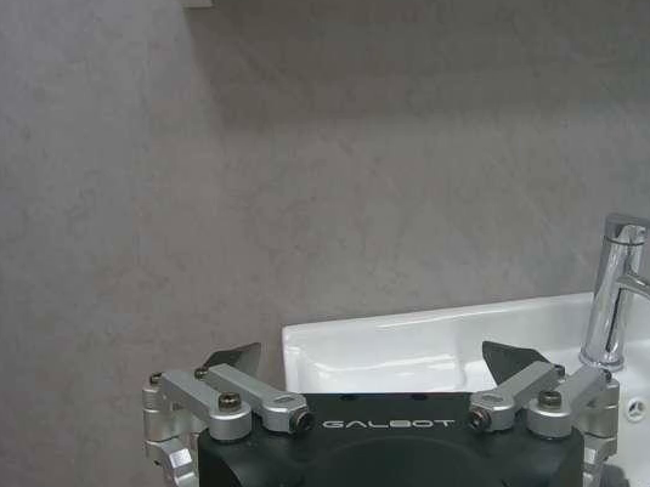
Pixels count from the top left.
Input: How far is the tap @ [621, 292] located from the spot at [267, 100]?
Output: 463 mm.
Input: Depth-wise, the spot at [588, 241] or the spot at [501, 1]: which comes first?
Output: The spot at [501, 1].
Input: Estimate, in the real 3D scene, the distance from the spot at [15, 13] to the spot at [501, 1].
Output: 510 mm.
